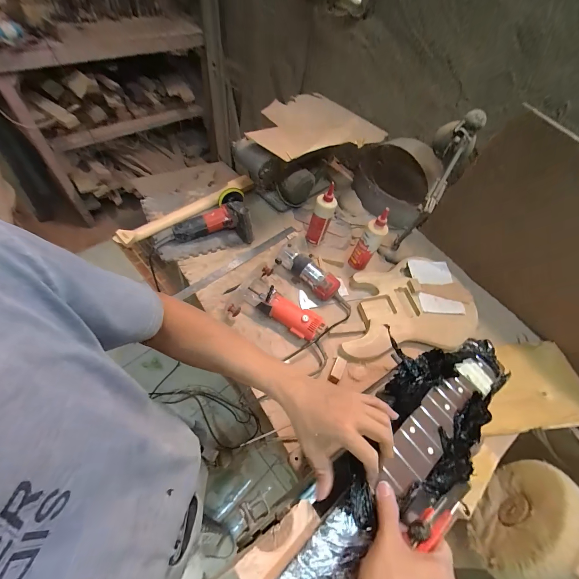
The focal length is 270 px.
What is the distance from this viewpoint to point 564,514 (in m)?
0.518

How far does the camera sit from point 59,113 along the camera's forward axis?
116.0 cm

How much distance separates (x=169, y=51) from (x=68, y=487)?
1581mm

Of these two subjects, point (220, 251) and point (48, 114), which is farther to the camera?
point (48, 114)

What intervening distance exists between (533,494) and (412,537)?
1.719 ft

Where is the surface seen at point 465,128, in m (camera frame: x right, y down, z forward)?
(0.481, -0.441, 0.750)

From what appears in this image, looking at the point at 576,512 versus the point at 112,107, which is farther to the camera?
the point at 112,107

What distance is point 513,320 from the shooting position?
3.049ft

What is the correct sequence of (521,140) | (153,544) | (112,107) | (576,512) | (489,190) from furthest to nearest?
(112,107)
(489,190)
(521,140)
(576,512)
(153,544)

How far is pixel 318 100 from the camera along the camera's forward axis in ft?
3.281

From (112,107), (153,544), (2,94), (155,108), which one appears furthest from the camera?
(155,108)

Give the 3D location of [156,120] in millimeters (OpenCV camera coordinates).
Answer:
(-627, -796, 1292)

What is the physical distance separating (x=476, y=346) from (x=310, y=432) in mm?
340

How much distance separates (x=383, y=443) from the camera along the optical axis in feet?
1.103

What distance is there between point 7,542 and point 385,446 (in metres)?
0.335

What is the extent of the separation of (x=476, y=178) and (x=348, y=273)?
0.511 metres

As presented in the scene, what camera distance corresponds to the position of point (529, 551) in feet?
1.707

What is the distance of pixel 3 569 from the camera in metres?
0.156

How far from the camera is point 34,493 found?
0.169m

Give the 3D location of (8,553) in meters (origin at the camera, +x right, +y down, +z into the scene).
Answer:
(-0.161, 0.151, 0.157)

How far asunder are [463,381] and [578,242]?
80.0cm

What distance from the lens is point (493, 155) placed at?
2.684 ft

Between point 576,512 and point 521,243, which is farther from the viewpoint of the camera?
point 521,243
